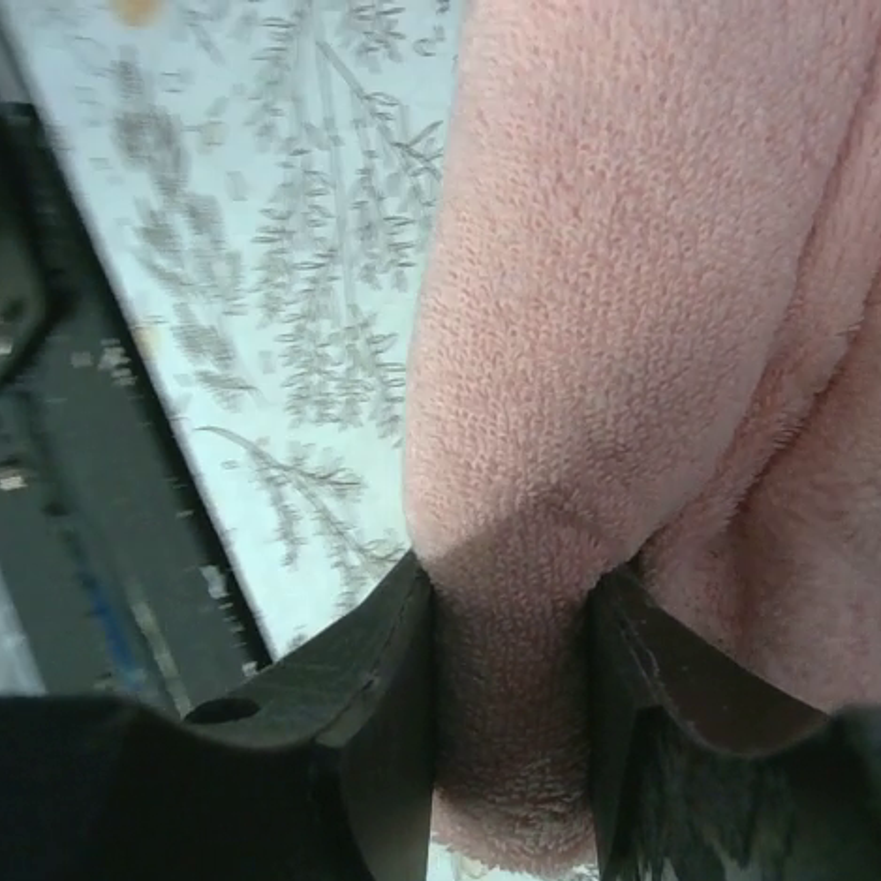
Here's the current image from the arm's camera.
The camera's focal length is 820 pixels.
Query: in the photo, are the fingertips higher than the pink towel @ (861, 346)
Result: No.
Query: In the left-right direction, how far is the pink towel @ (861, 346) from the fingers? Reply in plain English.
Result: The off-center distance of the pink towel @ (861, 346) from the gripper centerline is 5.1 centimetres to the right.
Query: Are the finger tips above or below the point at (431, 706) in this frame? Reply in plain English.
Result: The finger tips appear above the point at (431, 706) in the frame.
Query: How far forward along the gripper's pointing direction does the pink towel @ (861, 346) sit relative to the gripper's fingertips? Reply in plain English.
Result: The fingertips would come level with the pink towel @ (861, 346) after a forward move of 0.8 centimetres.
